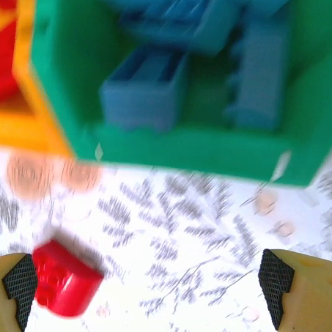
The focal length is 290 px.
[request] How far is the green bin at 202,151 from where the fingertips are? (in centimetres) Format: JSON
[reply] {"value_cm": 6.2}
